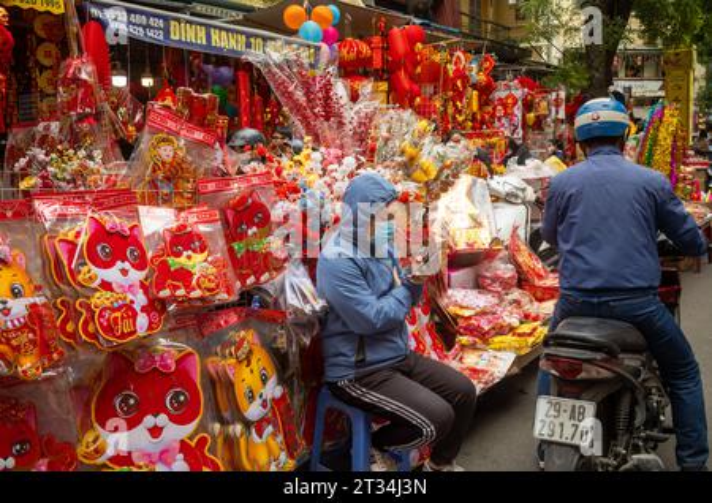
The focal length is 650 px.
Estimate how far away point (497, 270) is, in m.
4.891
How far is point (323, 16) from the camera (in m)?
5.992
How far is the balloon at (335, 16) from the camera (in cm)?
633.6
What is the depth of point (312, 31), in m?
5.527
